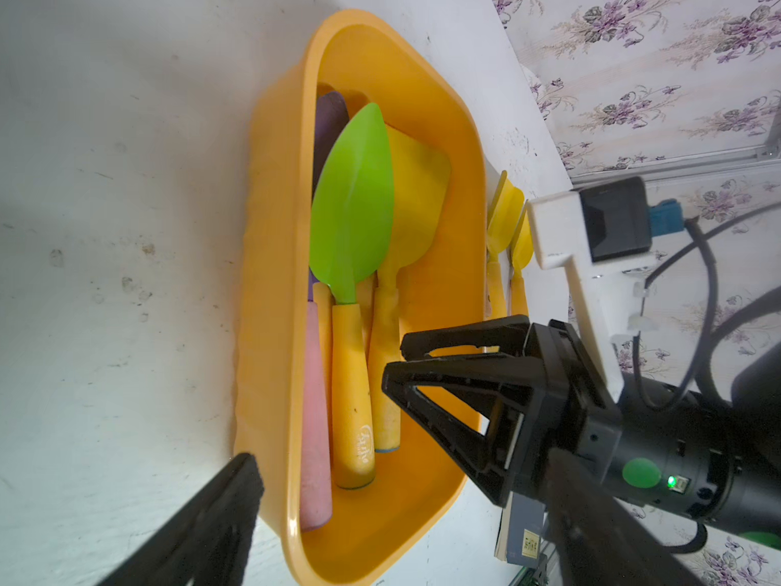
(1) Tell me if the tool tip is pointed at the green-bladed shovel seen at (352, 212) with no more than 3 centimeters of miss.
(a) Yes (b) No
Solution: (b) No
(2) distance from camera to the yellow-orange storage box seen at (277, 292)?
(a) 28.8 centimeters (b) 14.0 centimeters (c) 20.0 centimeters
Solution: (b) 14.0 centimeters
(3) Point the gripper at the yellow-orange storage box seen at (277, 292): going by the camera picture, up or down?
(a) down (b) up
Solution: (b) up
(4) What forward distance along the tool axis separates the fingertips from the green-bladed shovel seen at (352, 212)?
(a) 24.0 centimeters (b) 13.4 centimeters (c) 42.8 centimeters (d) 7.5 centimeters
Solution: (b) 13.4 centimeters
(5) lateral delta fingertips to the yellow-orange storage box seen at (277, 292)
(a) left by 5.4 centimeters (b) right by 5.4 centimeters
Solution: (a) left by 5.4 centimeters
